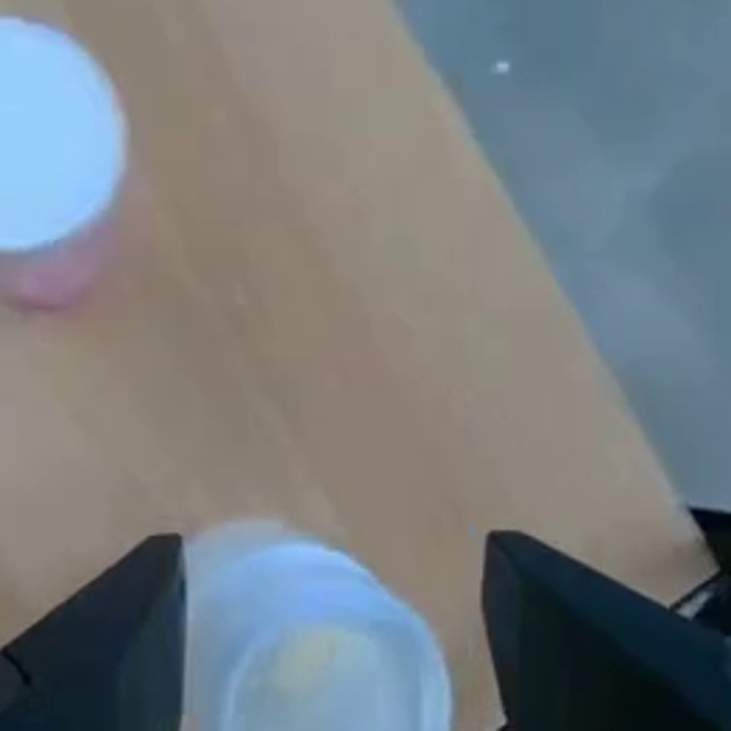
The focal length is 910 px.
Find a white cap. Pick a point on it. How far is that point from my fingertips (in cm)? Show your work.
Where the fingertips would meet: pixel (353, 568), depth ~ 10.9 cm
White cap: pixel (1, 129), depth ~ 9.8 cm
Ahead = object depth - fingertip depth = 9.8 - 10.9 = -1.1 cm
Right of the fingertips ~ -3.9 cm
Down from the fingertips ~ -4.9 cm
Distance = sqrt(ahead**2 + right**2 + down**2) = sqrt((-1.1)**2 + (-3.9)**2 + (-4.9)**2) = 6.4 cm
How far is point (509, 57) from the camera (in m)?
1.220
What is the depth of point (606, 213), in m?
1.234
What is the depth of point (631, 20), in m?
1.251
